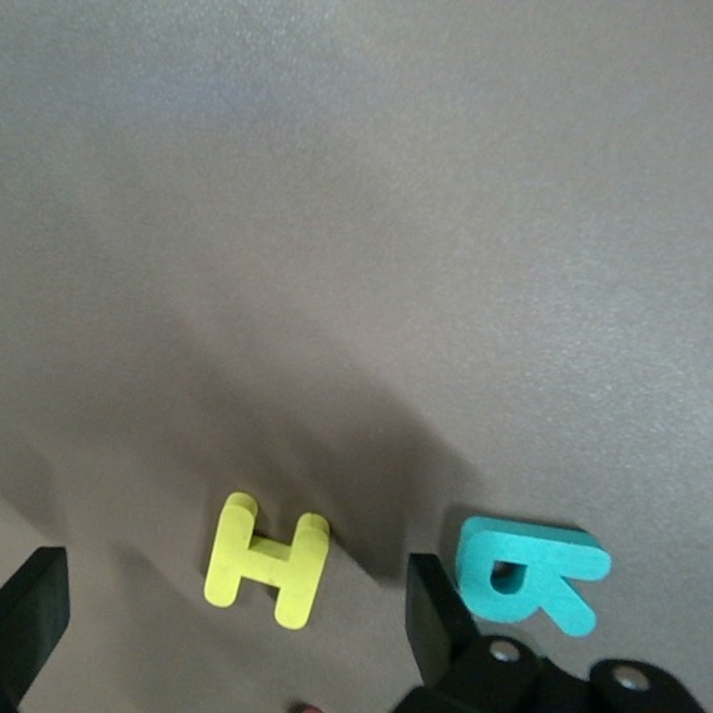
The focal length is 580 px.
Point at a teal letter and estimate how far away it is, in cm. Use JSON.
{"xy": [548, 556], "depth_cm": 14.2}
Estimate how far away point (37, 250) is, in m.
0.151
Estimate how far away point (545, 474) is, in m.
0.144
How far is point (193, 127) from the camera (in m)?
0.137
